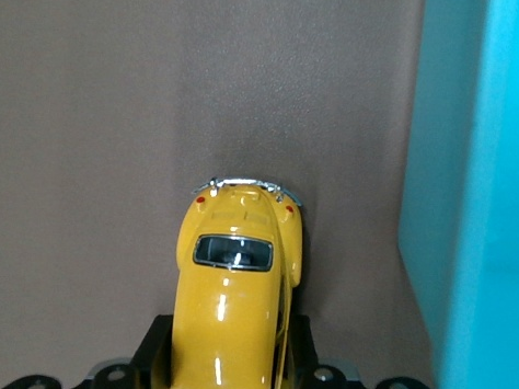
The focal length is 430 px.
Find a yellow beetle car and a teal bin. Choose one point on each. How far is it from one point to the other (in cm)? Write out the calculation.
Yellow beetle car: at (240, 237), depth ~ 13.9 cm
Teal bin: at (503, 217), depth ~ 15.0 cm
Difference across the image ~ 9.3 cm
Depth difference = 15.0 - 13.9 = 1.1 cm
Total distance = sqrt(difference across the image**2 + depth difference**2) = sqrt(9.3**2 + 1.1**2) = 9.4 cm
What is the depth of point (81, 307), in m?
0.179
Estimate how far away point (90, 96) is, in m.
0.175
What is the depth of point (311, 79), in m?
0.160
